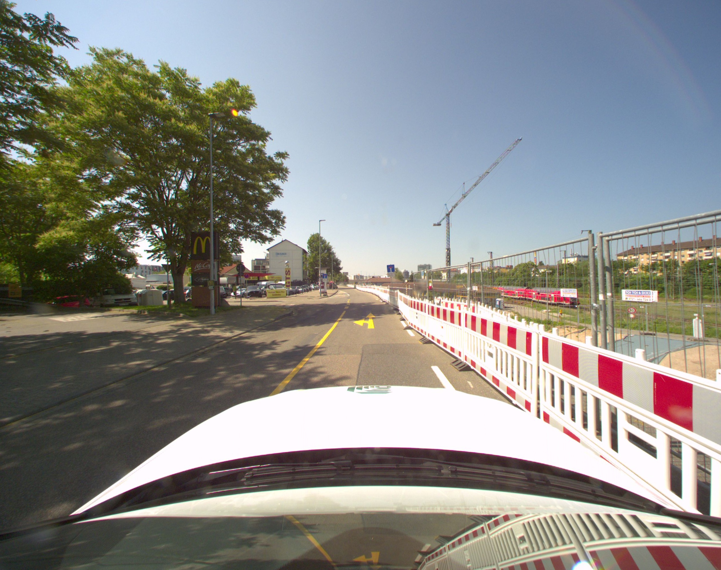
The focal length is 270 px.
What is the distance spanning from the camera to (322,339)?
7.84 m

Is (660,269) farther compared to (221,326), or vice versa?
(221,326)

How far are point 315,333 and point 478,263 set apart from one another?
5605mm

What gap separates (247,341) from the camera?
8.16m

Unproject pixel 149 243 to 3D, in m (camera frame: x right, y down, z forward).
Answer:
(-14.29, -2.58, 17.84)

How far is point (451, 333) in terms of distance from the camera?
5558mm

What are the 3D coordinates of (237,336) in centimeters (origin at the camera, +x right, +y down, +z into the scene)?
(-434, 176, 914)

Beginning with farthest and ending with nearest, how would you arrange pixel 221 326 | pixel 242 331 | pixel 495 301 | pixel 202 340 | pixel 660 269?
pixel 495 301 → pixel 221 326 → pixel 242 331 → pixel 202 340 → pixel 660 269

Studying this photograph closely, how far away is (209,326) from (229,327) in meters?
0.73

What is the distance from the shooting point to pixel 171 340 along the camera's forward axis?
8008mm

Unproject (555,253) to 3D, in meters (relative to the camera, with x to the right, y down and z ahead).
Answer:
(2.22, -0.34, 3.15)

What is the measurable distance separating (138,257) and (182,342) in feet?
63.4

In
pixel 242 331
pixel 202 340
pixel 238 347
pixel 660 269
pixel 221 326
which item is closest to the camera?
pixel 660 269

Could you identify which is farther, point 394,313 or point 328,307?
point 328,307

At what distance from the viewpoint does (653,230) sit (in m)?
2.25

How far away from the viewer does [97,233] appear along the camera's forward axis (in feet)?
45.9

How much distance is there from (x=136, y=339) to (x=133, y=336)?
2.68 feet

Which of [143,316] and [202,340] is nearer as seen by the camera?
[202,340]

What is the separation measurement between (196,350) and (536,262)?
7701 millimetres

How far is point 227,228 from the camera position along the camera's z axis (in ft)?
57.4

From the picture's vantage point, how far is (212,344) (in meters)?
7.69

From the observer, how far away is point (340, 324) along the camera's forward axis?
10.7 metres

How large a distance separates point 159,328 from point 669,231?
1254 cm
